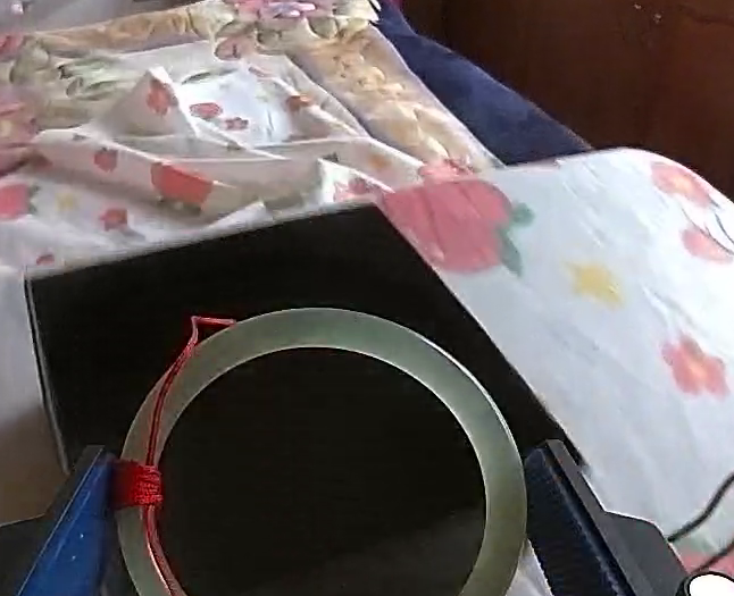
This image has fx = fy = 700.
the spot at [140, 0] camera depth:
184.8 cm
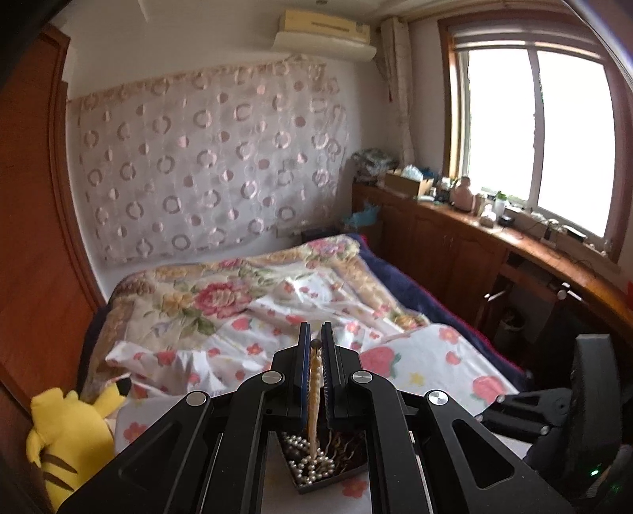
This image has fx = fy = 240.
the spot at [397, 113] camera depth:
170.7 cm
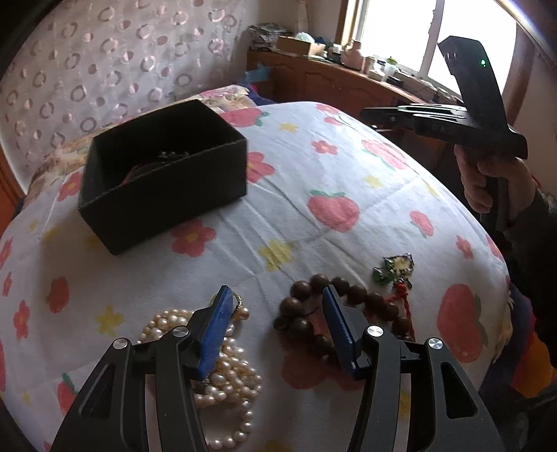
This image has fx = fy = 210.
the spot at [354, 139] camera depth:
28.1 cm
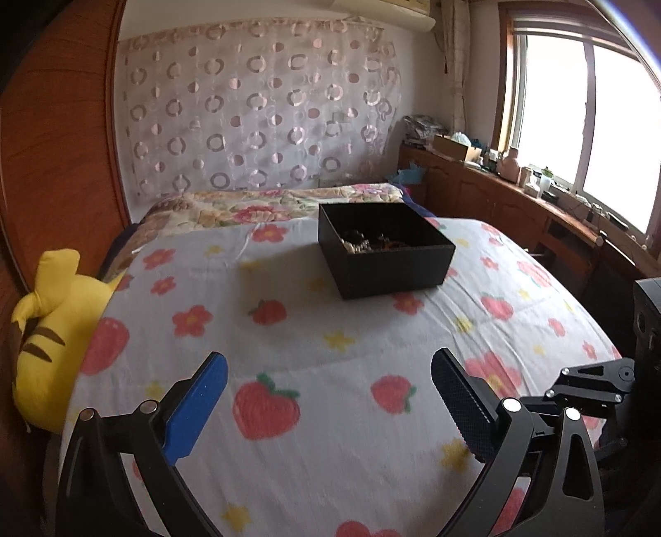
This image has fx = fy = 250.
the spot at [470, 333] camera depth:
22.8 cm
